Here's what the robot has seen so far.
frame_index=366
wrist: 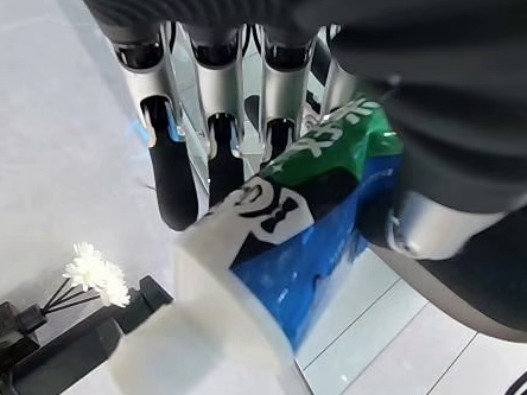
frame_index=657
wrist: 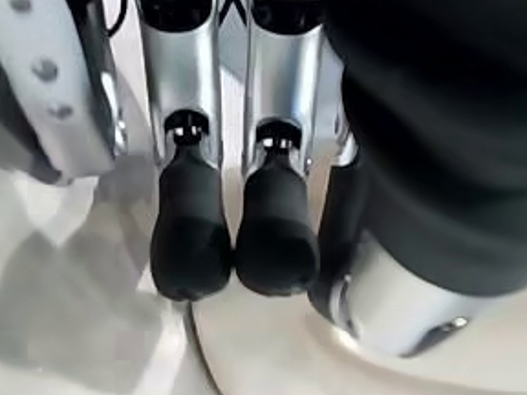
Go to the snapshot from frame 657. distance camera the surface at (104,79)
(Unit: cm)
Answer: 10.2
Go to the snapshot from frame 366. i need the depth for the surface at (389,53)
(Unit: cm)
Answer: 6.0
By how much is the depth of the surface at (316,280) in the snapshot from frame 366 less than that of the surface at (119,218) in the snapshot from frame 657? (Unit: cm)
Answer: 5.6
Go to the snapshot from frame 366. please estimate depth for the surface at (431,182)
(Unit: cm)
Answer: 8.4
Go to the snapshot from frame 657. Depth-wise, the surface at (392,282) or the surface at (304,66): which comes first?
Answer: surface at (392,282)
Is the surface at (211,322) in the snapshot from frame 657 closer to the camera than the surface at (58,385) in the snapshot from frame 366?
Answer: Yes
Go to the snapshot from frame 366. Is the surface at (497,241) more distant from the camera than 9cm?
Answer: Yes
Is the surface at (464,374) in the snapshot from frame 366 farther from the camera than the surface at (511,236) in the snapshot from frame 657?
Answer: Yes
